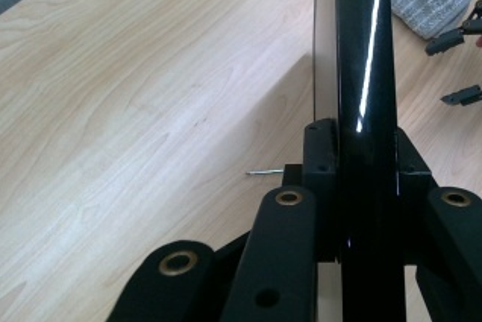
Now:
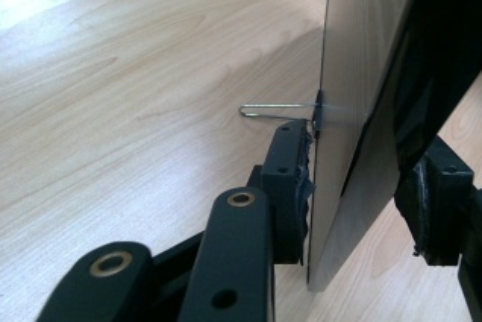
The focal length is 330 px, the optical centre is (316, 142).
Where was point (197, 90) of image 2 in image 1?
[235, 152]
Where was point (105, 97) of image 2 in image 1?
[167, 174]
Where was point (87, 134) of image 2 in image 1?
[161, 208]
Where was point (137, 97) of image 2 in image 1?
[190, 169]
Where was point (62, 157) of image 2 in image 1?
[150, 229]
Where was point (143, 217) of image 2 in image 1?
hidden
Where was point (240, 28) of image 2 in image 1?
[265, 74]
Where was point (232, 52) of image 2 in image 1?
[260, 104]
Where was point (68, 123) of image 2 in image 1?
[147, 201]
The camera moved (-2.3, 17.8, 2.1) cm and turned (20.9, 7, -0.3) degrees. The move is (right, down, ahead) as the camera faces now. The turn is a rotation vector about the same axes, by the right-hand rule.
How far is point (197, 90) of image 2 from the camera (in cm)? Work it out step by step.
In image 1: (235, 152)
Lens distortion: small
With the camera's turn undone = (235, 152) rotated by (-20.9, -7, 0.3) degrees = (181, 282)
Disparity in y = 282 - 90 = 192 px
Pixels from centre = 282 - 142 = 140 px
Depth = (focal length * move down - pixels from centre * move ahead) / disparity = (330 * 17.8 - 140 * 2.1) / 192 = (5874 - 294) / 192 = 5580 / 192 = 29.1 cm
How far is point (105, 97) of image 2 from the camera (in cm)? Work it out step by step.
In image 1: (167, 174)
Lens distortion: small
With the camera's turn undone = (167, 174) rotated by (-20.9, -7, 0.3) degrees = (93, 313)
Disparity in y = 313 - 97 = 216 px
Pixels from centre = 313 - 142 = 171 px
Depth = (focal length * move down - pixels from centre * move ahead) / disparity = (330 * 17.8 - 171 * 2.1) / 216 = (5874 - 359.1) / 216 = 5514.9 / 216 = 25.5 cm
